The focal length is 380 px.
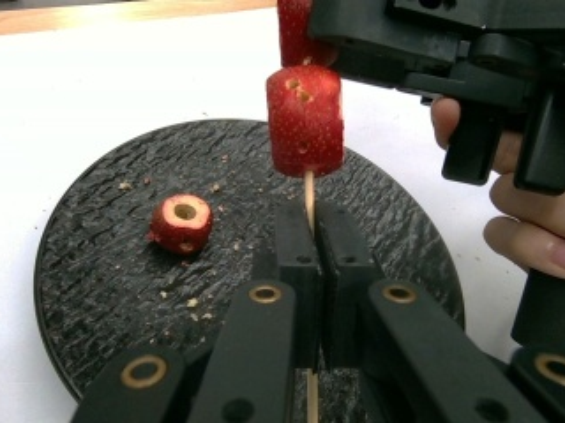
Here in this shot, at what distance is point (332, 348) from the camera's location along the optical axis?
0.246 ft

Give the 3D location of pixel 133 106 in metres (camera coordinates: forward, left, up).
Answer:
(0.283, 0.112, 0.079)

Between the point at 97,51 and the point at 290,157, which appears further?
the point at 97,51

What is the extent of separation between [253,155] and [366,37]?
0.546 feet

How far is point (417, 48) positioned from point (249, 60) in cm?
29.7

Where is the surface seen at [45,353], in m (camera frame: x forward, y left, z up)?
(0.158, 0.101, -0.060)

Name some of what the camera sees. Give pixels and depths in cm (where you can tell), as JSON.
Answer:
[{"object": "plate", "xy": [97, 265], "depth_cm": 17.3}, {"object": "thin wooden skewer", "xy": [308, 194]}, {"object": "red chunk", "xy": [304, 120], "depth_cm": 8.4}]

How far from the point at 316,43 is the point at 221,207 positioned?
140mm

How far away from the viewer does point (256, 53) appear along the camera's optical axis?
38.4 cm

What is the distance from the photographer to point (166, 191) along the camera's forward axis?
0.217 meters

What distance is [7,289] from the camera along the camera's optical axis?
17.2cm

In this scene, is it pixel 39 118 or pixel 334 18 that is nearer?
pixel 334 18

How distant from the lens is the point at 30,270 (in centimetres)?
18.1

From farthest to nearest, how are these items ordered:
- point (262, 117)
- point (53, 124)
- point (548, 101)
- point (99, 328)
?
1. point (262, 117)
2. point (53, 124)
3. point (99, 328)
4. point (548, 101)

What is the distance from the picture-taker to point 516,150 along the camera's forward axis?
151mm

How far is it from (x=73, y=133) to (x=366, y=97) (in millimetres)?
258

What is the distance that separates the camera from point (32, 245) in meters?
0.190

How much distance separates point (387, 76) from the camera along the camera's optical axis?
0.470 feet
